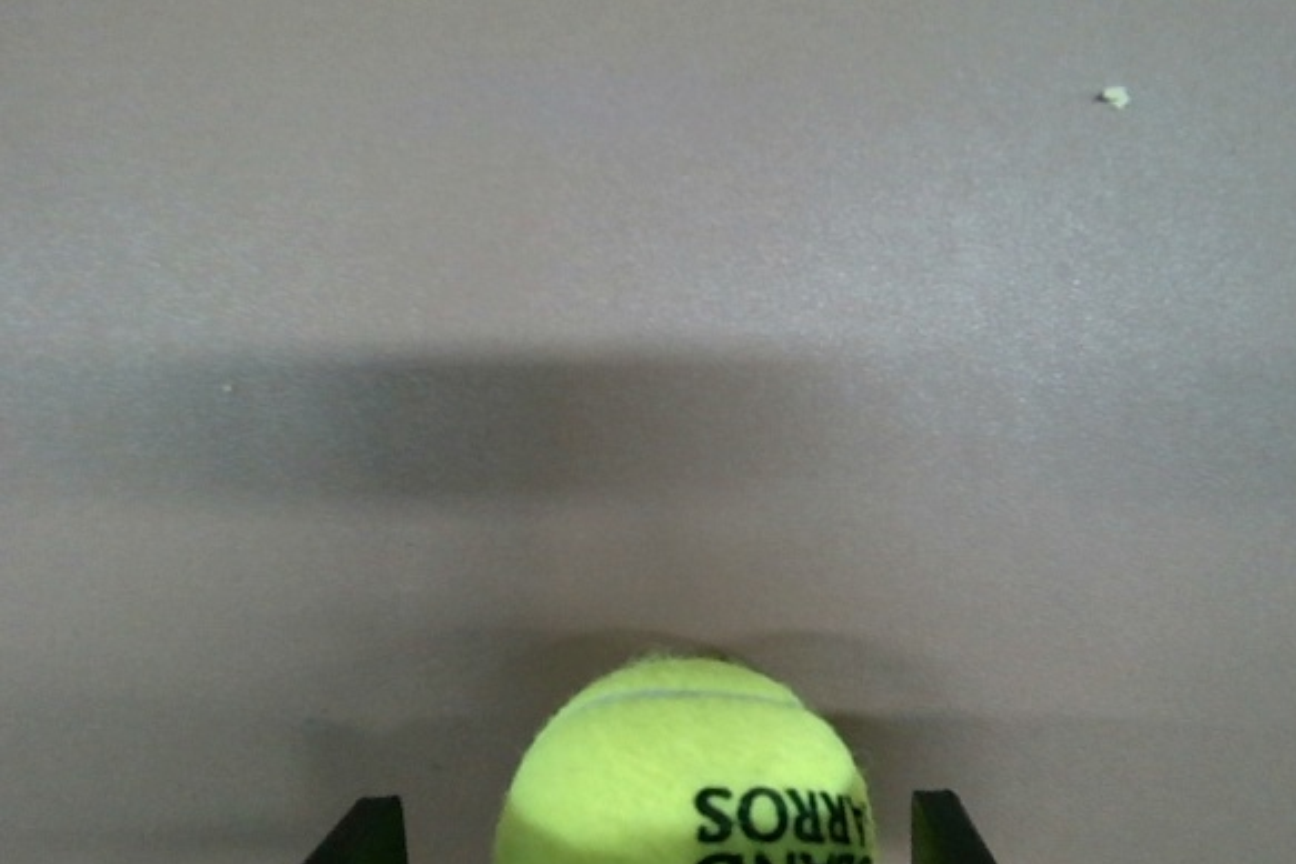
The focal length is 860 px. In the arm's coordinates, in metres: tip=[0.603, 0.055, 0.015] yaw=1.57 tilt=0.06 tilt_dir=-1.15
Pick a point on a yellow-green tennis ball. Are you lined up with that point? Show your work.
Yellow-green tennis ball: pixel (685, 845)
Where the gripper would land: (660, 811)
Offset right in the image ≈ 0.008 m
Offset up in the image ≈ 0.015 m (measured parallel to the ground, though from here the point appears below the landing spot)
Image right, in the arm's axes = (cos(yaw), sin(yaw)) = (cos(1.57), sin(1.57)) = (0.001, 1.000)
Image up, in the arm's axes = (-sin(yaw), cos(yaw)) = (-1.000, 0.001)
Move = offset right × image right + offset up × image up = 0.008 × (0.001, 1.000) + 0.015 × (-1.000, 0.001) = (-0.015, 0.008) m
New position = tip + move = (0.603, 0.055) + (-0.015, 0.008) = (0.588, 0.063) m
Distance to move = √((-0.015)² + 0.008²) = 0.017 m
Lined up (within 0.02 m)? 0.017 < 0.02, so yes
